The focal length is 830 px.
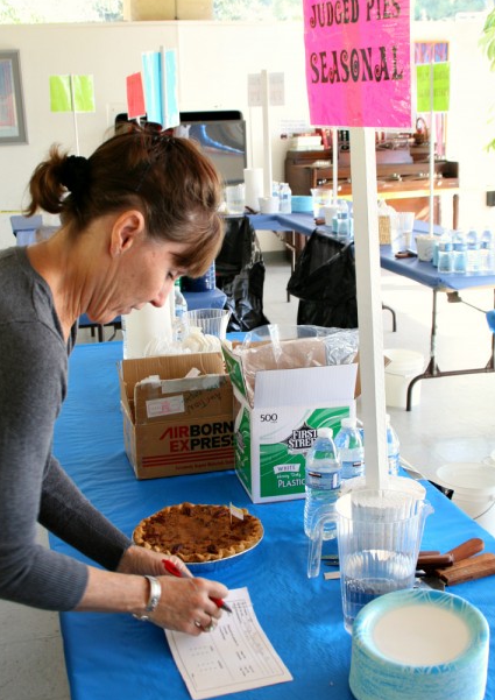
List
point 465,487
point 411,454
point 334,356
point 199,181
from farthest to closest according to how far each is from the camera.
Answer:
point 411,454 > point 465,487 > point 334,356 > point 199,181

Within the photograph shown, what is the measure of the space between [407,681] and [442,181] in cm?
752

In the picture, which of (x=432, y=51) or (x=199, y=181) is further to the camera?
(x=432, y=51)

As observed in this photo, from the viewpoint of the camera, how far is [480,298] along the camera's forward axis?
6533 millimetres

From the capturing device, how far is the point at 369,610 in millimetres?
1146

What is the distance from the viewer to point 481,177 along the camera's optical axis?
29.8 ft

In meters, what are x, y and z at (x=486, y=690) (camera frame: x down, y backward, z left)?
(0.45, -1.11, -0.32)

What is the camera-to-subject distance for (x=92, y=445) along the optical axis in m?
2.01

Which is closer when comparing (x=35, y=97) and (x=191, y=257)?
(x=191, y=257)

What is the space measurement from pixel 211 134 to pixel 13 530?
7.60m

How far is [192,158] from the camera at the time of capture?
117cm

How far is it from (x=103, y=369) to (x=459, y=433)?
1.95 m

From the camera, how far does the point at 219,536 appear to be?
4.89 feet

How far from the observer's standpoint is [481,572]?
1.37 metres

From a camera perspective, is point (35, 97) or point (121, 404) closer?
point (121, 404)

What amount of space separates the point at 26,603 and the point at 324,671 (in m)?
0.42

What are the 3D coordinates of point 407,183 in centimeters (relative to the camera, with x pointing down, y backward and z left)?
(-159, -798, -152)

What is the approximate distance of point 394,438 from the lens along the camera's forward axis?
1.66 meters

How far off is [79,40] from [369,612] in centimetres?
769

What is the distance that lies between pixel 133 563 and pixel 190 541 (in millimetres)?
162

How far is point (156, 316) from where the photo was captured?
2331 mm

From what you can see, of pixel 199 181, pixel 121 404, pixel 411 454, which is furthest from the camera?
pixel 411 454

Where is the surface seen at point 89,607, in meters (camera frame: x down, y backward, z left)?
(0.34, -1.10, 0.21)
